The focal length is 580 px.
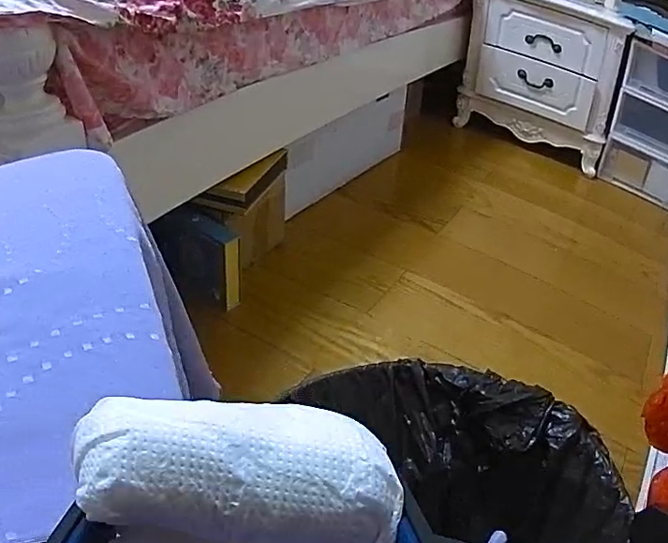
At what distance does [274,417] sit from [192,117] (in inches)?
33.78

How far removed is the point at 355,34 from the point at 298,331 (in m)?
0.68

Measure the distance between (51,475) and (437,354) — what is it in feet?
3.16

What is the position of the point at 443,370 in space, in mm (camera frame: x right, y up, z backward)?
(74, -64, -377)

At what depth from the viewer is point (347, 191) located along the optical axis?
1.51m

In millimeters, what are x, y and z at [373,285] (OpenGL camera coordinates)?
(83, -29, -1209)

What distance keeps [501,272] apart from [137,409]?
1.29 metres

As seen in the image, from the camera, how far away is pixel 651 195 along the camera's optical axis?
175.5 cm

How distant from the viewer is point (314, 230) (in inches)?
53.15

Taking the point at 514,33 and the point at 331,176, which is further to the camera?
the point at 514,33

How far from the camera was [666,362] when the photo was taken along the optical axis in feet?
3.66

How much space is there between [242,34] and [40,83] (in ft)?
1.31

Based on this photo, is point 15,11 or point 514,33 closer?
point 15,11

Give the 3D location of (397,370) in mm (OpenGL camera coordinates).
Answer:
(44, -66, -382)

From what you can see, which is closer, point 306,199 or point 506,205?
point 306,199

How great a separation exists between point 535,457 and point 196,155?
75.7 cm

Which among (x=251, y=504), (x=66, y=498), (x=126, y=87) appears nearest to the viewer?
(x=251, y=504)

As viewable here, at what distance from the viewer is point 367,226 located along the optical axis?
138.8cm

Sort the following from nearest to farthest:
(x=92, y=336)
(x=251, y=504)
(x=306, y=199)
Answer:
(x=251, y=504) → (x=92, y=336) → (x=306, y=199)

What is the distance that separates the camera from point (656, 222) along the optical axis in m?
1.64

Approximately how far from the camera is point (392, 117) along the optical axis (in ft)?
5.33

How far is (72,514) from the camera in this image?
0.09m

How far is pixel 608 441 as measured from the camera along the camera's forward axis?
3.060ft
